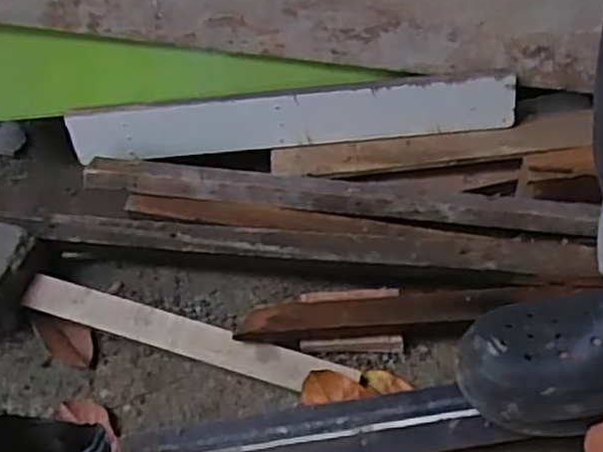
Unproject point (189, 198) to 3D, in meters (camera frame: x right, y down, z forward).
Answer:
(-0.119, -0.030, 0.769)

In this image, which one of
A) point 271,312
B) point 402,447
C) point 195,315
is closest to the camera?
point 402,447

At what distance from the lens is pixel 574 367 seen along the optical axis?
0.544 m

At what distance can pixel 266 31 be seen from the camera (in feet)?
2.578

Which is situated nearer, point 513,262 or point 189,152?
point 513,262

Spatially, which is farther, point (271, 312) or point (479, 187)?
point (479, 187)

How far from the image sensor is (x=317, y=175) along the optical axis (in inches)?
30.92

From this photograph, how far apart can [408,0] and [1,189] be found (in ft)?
1.767

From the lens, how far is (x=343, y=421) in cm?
62.1

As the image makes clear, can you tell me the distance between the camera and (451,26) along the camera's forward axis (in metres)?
0.772

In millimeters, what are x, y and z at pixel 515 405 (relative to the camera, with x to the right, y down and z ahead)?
(168, 141, 562)

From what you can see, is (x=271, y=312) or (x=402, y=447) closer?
(x=402, y=447)

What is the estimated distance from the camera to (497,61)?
0.784 metres

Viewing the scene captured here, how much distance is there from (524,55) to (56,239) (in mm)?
548

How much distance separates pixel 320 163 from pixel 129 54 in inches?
9.56

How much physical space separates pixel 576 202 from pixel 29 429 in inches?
21.90

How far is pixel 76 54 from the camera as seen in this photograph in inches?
31.22

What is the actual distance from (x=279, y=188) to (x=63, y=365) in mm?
278

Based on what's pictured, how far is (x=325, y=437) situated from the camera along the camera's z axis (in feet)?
2.026

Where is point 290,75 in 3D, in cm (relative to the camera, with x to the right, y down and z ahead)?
(-1.1, -16.7, 78.7)

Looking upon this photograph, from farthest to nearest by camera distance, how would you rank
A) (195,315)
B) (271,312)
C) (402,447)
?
(195,315)
(271,312)
(402,447)

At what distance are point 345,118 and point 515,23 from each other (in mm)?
216

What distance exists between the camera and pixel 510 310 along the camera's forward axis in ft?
2.019
